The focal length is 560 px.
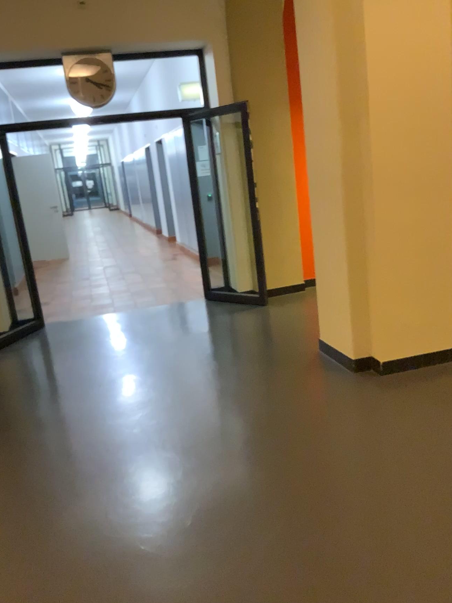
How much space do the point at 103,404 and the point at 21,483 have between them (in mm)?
912

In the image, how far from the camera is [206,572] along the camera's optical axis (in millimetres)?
2047

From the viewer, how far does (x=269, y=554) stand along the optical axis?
2100mm

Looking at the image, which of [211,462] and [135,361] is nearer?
[211,462]

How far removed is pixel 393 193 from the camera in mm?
3386

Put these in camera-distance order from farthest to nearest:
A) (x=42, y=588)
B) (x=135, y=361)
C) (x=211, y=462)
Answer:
(x=135, y=361), (x=211, y=462), (x=42, y=588)

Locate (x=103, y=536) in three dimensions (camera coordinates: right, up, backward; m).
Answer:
(-0.50, -0.96, -2.33)

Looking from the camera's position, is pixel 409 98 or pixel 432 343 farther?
pixel 432 343

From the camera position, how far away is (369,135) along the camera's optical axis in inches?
129

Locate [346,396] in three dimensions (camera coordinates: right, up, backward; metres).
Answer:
(0.72, -0.57, -3.38)

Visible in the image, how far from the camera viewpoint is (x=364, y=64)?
3.19 m

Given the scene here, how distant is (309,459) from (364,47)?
2272 mm

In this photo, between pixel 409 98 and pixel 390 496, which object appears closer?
pixel 390 496

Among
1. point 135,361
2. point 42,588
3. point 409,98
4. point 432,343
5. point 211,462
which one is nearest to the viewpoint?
point 42,588

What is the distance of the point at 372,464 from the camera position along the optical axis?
2.61m

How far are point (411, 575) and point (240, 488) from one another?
2.81ft

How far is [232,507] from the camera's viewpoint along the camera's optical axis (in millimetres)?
2422

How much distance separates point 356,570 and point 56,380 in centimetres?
287

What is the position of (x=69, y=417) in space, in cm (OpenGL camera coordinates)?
(-98, -73, -357)

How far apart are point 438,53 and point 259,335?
2.48 m

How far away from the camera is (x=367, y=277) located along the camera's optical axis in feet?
11.6

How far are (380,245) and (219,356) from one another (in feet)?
5.08

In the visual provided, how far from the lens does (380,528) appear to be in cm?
217
